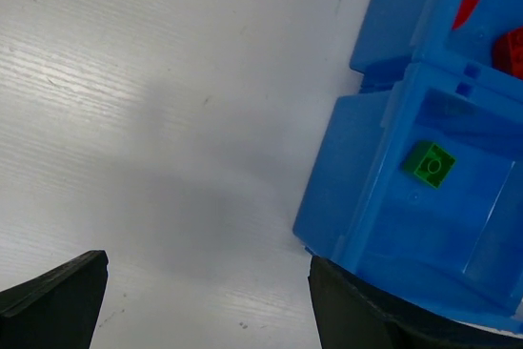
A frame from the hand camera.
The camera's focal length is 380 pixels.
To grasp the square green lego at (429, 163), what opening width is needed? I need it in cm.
Probably around 3.9 centimeters.
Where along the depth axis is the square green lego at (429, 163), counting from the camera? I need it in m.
It's 0.330 meters away.
